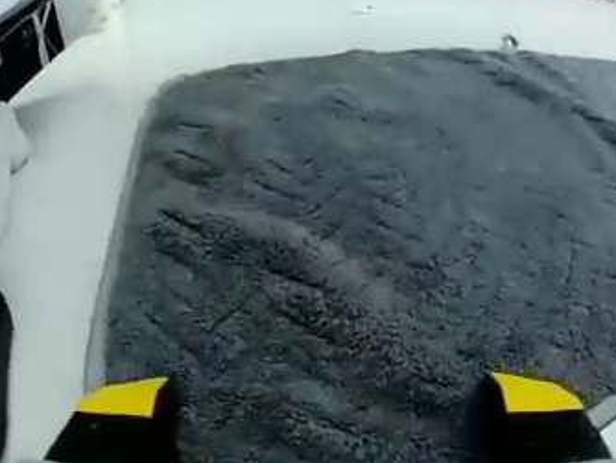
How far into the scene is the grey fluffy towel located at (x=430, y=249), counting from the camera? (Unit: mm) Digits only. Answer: 167
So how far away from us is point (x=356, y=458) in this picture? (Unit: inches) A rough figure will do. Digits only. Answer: 4
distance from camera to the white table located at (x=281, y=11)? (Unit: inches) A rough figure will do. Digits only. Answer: 19
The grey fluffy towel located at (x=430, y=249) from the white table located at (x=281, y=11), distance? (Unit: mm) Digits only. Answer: 466
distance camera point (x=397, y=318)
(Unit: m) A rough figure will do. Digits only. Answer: 0.14
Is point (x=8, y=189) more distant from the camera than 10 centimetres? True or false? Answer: True
